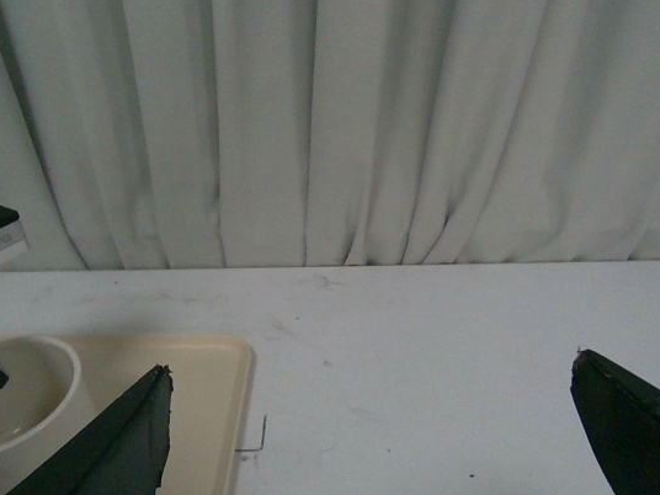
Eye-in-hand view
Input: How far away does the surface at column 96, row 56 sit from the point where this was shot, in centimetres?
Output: 45.8 centimetres.
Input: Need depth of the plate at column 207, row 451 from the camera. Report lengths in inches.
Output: 15.3 inches.
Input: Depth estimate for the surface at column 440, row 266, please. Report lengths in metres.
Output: 0.654 metres.
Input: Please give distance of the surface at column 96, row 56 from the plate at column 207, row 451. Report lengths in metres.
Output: 0.374 metres.
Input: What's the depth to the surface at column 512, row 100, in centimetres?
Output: 50.6 centimetres.
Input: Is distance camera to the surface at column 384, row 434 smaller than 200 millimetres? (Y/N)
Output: N.
